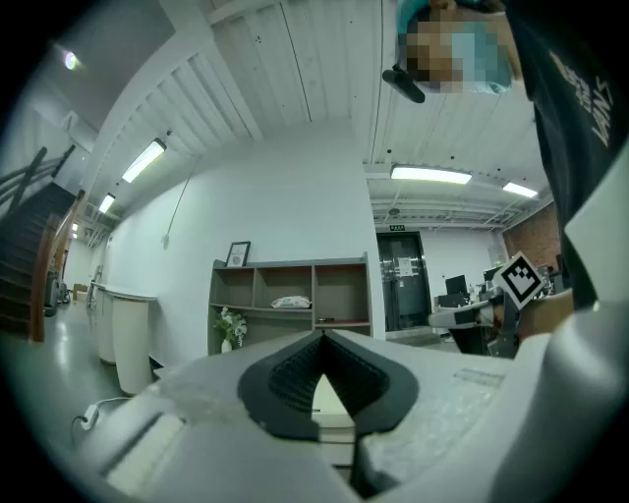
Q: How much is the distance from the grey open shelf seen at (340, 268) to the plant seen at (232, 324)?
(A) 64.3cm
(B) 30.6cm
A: (A) 64.3cm
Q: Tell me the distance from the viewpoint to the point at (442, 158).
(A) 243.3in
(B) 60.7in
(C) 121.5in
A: (B) 60.7in
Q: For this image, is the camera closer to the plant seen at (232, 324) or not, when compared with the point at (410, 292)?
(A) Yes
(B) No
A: (A) Yes
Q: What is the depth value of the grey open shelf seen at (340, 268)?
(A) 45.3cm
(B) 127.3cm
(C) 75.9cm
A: (C) 75.9cm
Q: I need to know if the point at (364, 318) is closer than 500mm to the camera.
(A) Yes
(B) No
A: (B) No
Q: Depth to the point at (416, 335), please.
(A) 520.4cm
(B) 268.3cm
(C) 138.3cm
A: (B) 268.3cm
